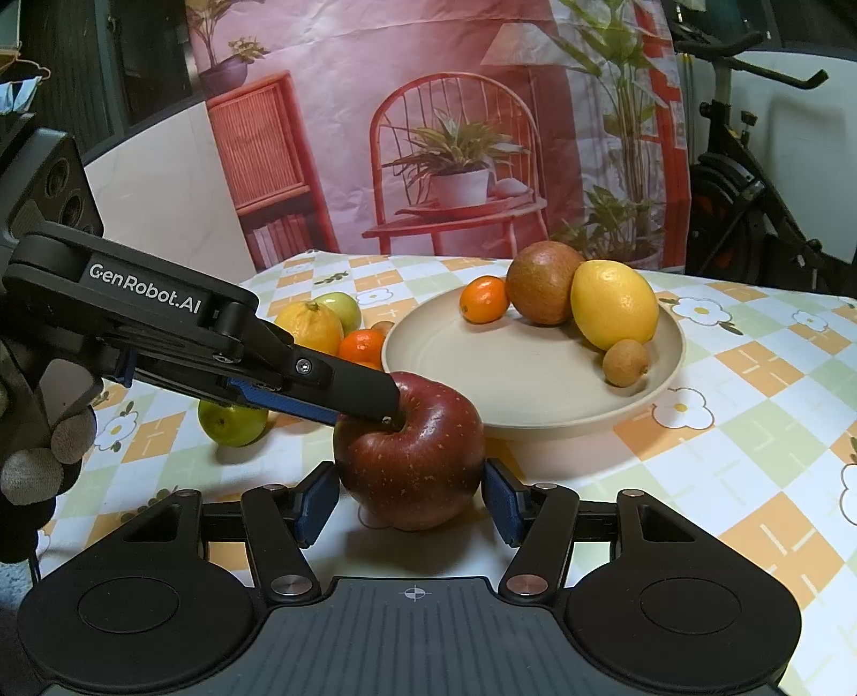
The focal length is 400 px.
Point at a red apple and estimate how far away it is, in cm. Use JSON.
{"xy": [418, 474], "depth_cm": 12.2}
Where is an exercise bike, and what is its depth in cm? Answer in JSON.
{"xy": [730, 240], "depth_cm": 89.1}
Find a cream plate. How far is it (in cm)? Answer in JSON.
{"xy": [534, 383], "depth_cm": 24.8}
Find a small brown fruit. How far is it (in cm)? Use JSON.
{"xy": [626, 361], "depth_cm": 21.1}
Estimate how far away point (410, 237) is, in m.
0.965
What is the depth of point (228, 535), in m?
0.085
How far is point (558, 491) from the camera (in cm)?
9.3
